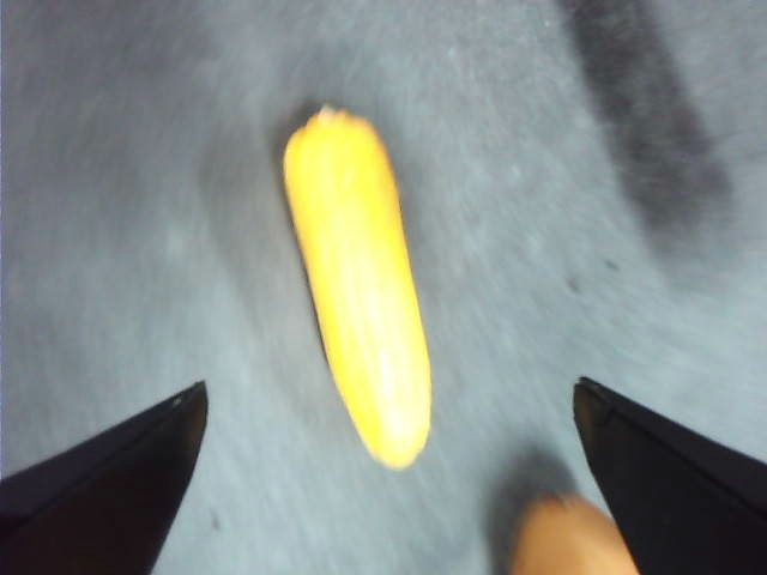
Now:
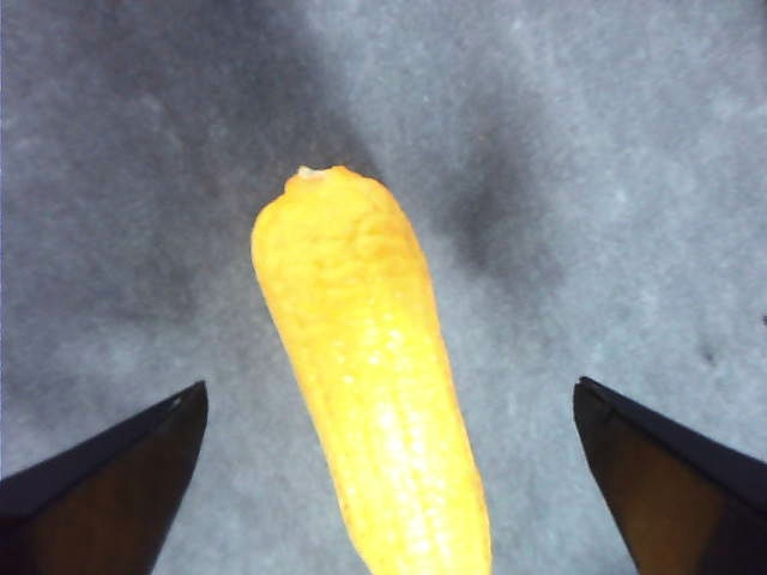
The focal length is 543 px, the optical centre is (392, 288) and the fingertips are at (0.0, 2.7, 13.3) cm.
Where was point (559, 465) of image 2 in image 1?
[474, 353]
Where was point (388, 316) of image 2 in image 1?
[375, 219]
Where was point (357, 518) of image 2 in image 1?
[341, 365]
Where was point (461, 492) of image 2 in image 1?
[415, 355]
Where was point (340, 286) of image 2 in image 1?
[346, 191]
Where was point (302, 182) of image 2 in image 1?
[322, 119]
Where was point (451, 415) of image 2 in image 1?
[411, 299]
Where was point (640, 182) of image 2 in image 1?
[528, 163]
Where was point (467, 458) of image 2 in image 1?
[419, 331]
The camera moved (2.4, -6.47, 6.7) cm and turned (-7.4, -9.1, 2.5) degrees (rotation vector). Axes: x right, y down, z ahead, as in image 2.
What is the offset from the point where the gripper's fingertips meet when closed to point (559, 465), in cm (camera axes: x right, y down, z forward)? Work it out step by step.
In image 1: (474, 353)
Lens distortion: small
With the camera's turn undone = (474, 353) rotated by (7.4, 9.1, -2.5) degrees = (566, 278)
Shift in y = 278 - 465 = -187 px
Pixels from centre = 278 - 288 = -10 px
Depth = (focal length × move down - pixels from centre × move ahead) / shift = (543 × (-6.47) - (-10) × 6.7) / (-187) = (-3513.21 - (-67)) / (-187) = -3446.21 / (-187) = 18.4 cm
Right of the camera = (x - centre x) × depth / focal length = (559 - 392) × 18.4 / 543 = 5.7 cm
Down from the camera = (y - centre y) × depth / focal length = (465 - 288) × 18.4 / 543 = 6.0 cm
Offset = (right, down, depth) - fingertips = (5.7, 6.0, 18.4) - (0.0, 2.7, 13.3) = (5.7, 3.3, 5.1) cm
Is that point where the fingertips would close? no
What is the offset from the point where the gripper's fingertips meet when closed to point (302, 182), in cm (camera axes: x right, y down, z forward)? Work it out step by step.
In image 1: (322, 119)
Lens distortion: small
With the camera's turn undone = (322, 119) rotated by (7.4, 9.1, -2.5) degrees = (398, 42)
Shift in y = 42 - 182 = -140 px
Pixels from centre = 42 - 288 = -246 px
Depth = (focal length × move down - pixels from centre × move ahead) / shift = (543 × (-6.47) - (-246) × 6.7) / (-140) = (-3513.21 - (-1648.2)) / (-140) = -1865.01 / (-140) = 13.3 cm
Right of the camera = (x - centre x) × depth / focal length = (302 - 392) × 13.3 / 543 = -2.2 cm
Down from the camera = (y - centre y) × depth / focal length = (182 - 288) × 13.3 / 543 = -2.6 cm
Offset = (right, down, depth) - fingertips = (-2.2, -2.6, 13.3) - (0.0, 2.7, 13.3) = (-2.2, -5.3, 0.0) cm
Is that point where the fingertips would close? no
